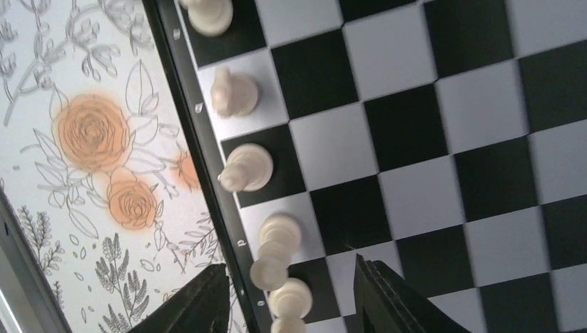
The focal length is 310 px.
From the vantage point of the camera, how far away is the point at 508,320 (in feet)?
0.460

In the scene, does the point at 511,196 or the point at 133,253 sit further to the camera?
the point at 133,253

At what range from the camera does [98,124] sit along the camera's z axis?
6.06 inches

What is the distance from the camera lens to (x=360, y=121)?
0.130m

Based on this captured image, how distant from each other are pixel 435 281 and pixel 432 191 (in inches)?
1.66

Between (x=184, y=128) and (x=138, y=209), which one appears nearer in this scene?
(x=184, y=128)

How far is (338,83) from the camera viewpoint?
0.129 metres

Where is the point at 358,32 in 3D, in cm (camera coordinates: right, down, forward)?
(2.6, -5.5, 12.5)

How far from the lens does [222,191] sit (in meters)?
0.138

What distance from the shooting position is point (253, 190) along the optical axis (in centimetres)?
13.7

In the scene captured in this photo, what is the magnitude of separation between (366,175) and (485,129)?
5.3cm

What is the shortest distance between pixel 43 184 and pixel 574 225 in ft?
0.844

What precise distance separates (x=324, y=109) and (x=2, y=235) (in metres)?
0.188

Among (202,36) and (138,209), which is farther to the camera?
(138,209)

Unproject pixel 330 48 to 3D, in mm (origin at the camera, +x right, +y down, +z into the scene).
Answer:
(15, -49, 127)

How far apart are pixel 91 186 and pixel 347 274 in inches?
5.44

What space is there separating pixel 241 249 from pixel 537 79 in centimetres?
14.5

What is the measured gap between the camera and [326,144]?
133mm

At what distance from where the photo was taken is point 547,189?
5.14 inches

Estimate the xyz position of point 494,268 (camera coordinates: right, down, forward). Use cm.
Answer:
(9.1, 4.6, 13.7)

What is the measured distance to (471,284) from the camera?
138 mm
